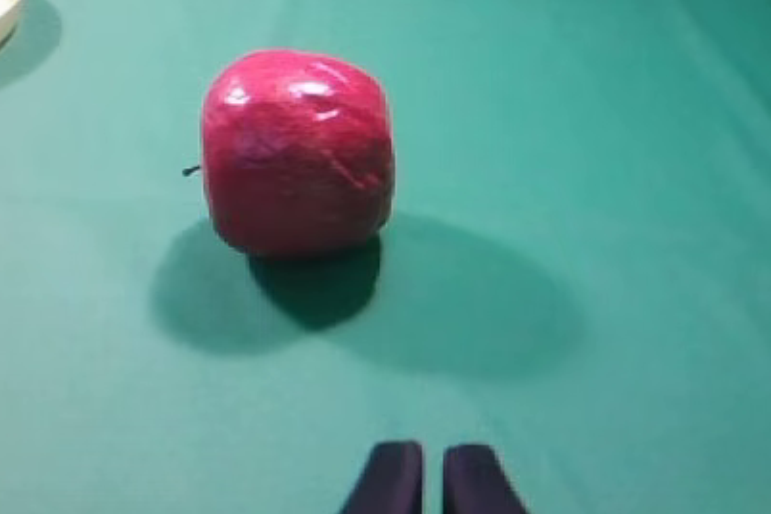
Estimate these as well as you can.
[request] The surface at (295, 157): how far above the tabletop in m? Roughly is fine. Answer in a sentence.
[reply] The surface at (295, 157) is 0.06 metres above the tabletop.
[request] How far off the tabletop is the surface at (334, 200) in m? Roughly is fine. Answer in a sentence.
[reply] Relative to the tabletop, the height of the surface at (334, 200) is 0.04 metres.
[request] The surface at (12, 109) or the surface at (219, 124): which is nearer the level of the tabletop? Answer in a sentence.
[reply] The one that's lower is the surface at (12, 109).
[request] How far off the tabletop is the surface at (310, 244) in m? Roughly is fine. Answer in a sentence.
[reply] Measured up from the tabletop, the surface at (310, 244) is at 0.02 metres.
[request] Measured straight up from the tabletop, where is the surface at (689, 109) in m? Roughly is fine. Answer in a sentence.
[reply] Measured up from the tabletop, the surface at (689, 109) is at 0.00 metres.
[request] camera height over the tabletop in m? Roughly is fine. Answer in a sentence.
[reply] The lens's height over the tabletop is 0.24 metres.
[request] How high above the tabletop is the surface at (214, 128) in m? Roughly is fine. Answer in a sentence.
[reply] The surface at (214, 128) is 0.06 metres above the tabletop.
